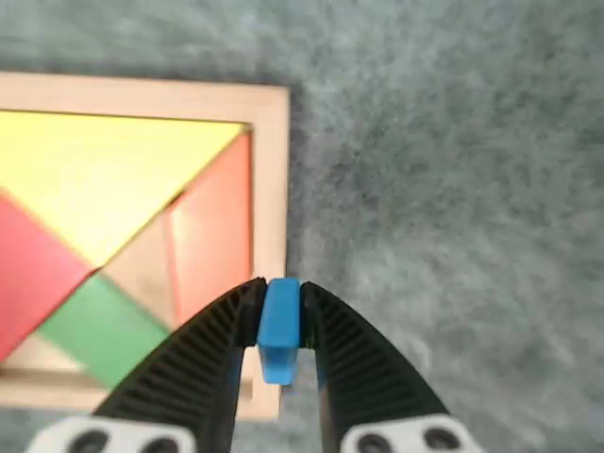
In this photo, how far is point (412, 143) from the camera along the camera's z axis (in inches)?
5.16

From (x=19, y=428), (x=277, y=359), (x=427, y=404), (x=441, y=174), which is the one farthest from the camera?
(x=19, y=428)

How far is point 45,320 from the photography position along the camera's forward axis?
14.9 cm

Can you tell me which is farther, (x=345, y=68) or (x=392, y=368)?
(x=345, y=68)

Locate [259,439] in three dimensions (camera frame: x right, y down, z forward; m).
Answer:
(-0.022, 0.089, 0.179)

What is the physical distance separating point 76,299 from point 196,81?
0.275ft

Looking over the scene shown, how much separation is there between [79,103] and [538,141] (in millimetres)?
134

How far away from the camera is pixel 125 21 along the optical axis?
11.9cm

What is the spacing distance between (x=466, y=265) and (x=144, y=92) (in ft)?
0.38

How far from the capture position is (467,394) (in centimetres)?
16.7

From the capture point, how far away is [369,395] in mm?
85

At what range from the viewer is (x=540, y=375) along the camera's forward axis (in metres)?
0.16

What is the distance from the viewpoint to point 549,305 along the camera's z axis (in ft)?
0.50

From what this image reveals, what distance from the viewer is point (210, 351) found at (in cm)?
9.4

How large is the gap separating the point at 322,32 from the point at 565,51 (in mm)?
68

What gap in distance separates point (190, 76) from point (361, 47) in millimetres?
50

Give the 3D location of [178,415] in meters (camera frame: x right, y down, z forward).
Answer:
(-0.024, 0.034, 0.078)

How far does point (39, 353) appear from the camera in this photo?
0.16m

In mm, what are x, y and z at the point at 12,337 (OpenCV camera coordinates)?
(-107, 39, 152)

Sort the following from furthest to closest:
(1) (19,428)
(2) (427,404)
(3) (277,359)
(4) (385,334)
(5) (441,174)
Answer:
(1) (19,428)
(4) (385,334)
(5) (441,174)
(3) (277,359)
(2) (427,404)

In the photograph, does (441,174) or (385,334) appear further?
(385,334)

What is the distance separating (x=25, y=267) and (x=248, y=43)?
10.2 centimetres
